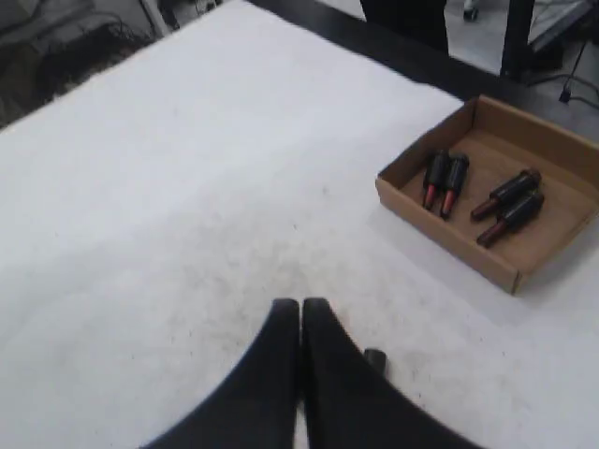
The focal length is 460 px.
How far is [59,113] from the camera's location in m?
0.70

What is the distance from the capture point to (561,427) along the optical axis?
0.32m

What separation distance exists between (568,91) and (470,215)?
1.21 m

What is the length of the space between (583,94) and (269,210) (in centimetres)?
131.6

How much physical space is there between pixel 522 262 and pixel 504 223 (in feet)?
0.12

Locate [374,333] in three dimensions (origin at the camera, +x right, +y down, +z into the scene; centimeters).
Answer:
(6.2, 10.9, 38.6)

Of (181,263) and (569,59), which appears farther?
(569,59)

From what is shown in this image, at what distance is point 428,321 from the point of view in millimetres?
382

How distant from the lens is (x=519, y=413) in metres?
0.33

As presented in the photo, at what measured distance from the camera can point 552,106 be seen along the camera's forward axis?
494mm

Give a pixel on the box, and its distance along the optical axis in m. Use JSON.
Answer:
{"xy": [440, 222], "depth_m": 0.393}

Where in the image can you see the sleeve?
(376,357)

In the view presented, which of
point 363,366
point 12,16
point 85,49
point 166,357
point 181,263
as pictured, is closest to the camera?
point 363,366

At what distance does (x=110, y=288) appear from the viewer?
47.5 cm

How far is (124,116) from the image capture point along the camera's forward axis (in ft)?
2.17

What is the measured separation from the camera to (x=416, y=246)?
42.7 cm

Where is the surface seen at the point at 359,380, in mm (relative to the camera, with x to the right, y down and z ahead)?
(10, 30, 79)

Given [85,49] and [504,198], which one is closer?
[504,198]

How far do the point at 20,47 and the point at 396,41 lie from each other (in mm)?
1861
